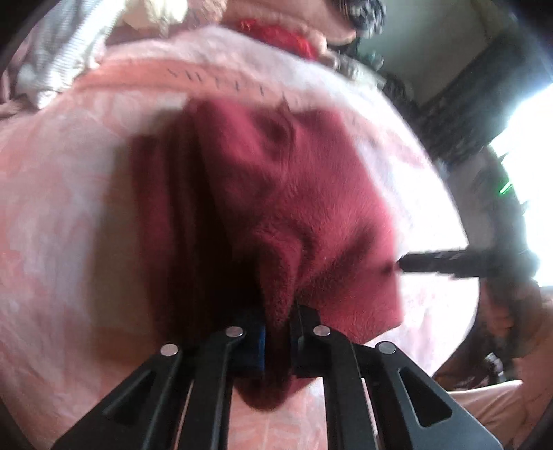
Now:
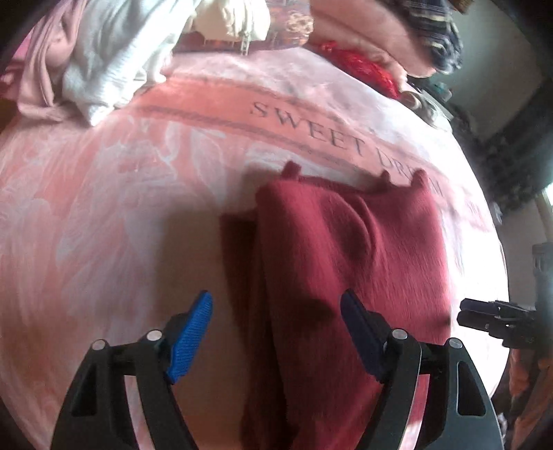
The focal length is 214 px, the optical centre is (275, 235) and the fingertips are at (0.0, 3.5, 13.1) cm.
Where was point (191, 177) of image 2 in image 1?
[113, 124]
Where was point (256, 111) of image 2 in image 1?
[169, 74]
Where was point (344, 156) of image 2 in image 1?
[246, 96]
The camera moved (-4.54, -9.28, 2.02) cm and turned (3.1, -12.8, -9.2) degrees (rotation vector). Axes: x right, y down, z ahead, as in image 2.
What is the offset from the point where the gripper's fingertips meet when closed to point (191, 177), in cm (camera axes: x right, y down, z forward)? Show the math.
In image 1: (113, 124)
Lens distortion: too large to triangulate
Estimated depth ≈ 20.2 cm
Right of the camera ≈ -8.7 cm
Down from the camera ≈ -6.0 cm
Offset = (right, down, depth) − fingertips = (-8.7, -6.0, 20.2) − (0.0, 3.5, 13.1) = (-8.7, -9.5, 7.1) cm
Between the fingers? no
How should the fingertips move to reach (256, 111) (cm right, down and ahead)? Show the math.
In image 1: (169, 74)
Lens distortion: too large to triangulate
Estimated depth ≈ 26.6 cm
Right of the camera ≈ -2.7 cm
Down from the camera ≈ -17.6 cm
Offset = (right, down, depth) − fingertips = (-2.7, -17.6, 26.6) − (0.0, 3.5, 13.1) = (-2.7, -21.1, 13.5) cm
Between the fingers? no
